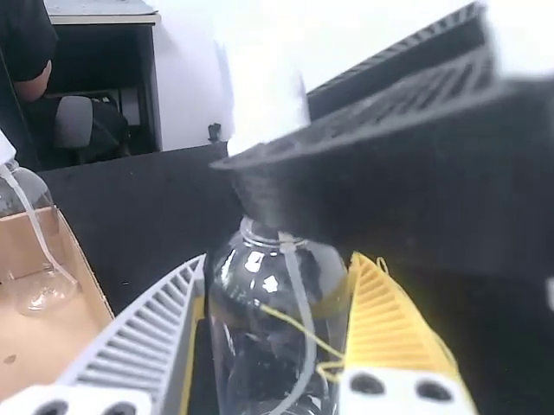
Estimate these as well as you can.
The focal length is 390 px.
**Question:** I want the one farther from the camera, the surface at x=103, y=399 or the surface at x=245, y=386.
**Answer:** the surface at x=245, y=386

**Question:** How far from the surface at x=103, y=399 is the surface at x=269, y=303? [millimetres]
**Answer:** 53 mm

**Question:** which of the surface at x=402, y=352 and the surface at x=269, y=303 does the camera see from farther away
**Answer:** the surface at x=269, y=303

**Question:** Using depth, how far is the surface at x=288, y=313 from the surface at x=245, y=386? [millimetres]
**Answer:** 32 mm

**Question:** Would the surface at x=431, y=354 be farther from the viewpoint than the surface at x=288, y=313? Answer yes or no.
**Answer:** no

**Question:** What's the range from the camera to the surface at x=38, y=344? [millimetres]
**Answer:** 329 mm

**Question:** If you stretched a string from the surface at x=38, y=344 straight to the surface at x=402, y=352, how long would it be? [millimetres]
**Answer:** 344 mm

